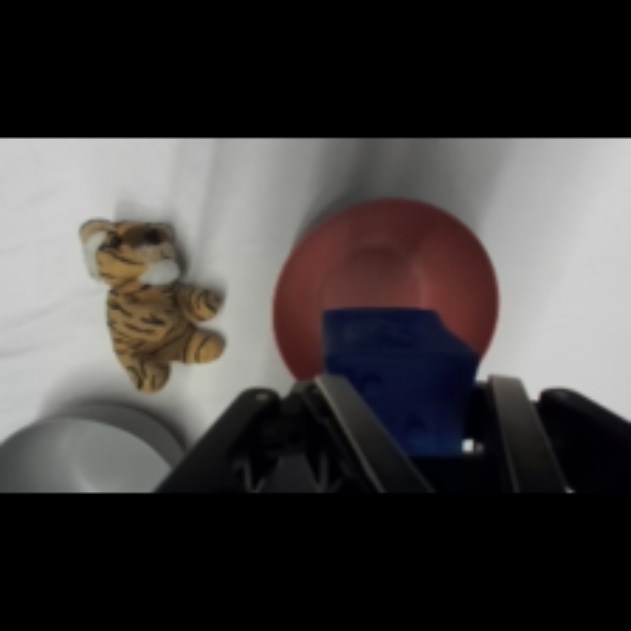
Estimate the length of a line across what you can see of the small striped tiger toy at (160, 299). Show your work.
Real span ≈ 12.6 cm
Endpoints: (136, 220), (181, 363)
Span in the image = √((181 - 136)² + (363 - 220)²) = 150 px
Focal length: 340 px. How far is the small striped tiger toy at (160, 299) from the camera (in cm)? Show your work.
Distance from the camera = focal length · real span / span in the image = 340 · 12.6 / 150 = 28.6 cm
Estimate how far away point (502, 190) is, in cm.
30.2
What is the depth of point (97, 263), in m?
0.262
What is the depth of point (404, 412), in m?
0.122
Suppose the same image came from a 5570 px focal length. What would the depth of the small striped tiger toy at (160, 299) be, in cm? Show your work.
Distance from the camera = focal length · real span / span in the image = 5570 · 12.6 / 150 = 467.9 cm
